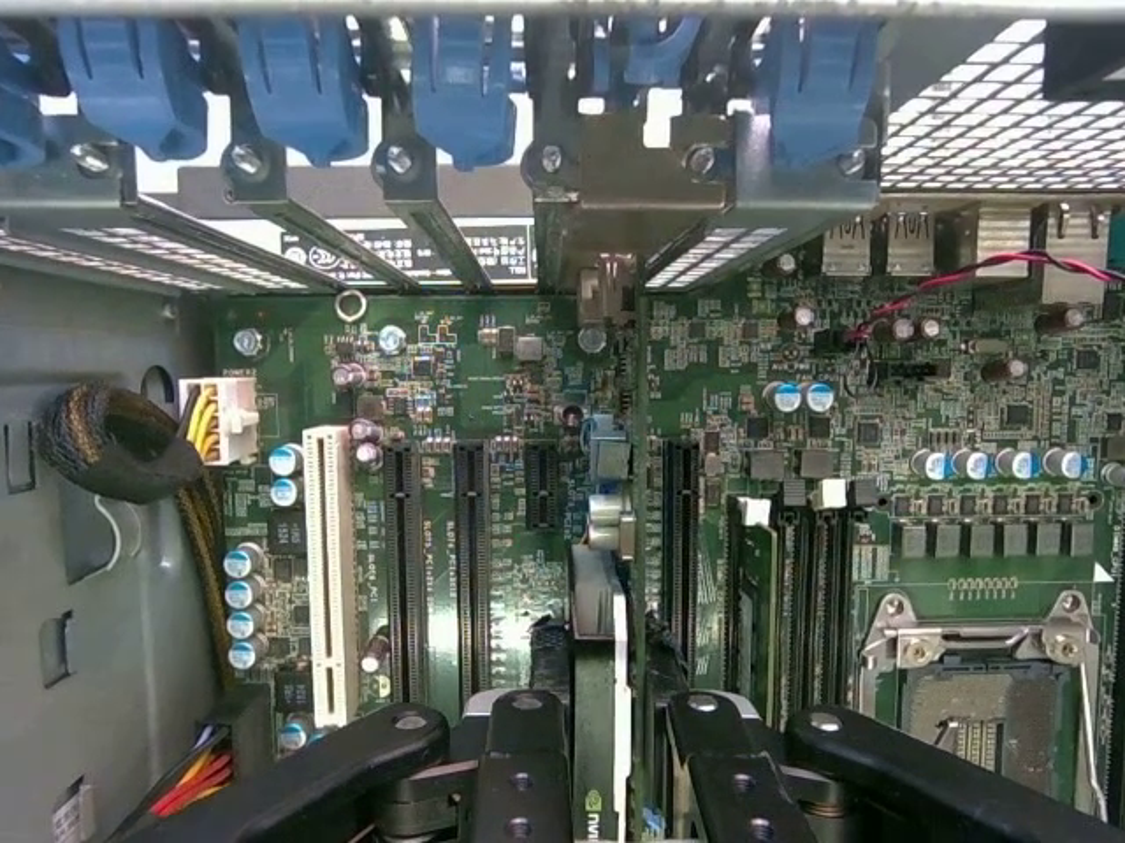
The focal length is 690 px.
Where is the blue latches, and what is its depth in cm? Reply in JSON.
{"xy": [461, 88], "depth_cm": 7.8}
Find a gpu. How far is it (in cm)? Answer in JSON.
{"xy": [602, 608], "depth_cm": 13.7}
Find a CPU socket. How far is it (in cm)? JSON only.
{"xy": [987, 694], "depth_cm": 21.3}
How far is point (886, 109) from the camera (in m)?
0.09
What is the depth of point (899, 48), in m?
0.09
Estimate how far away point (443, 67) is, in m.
0.08
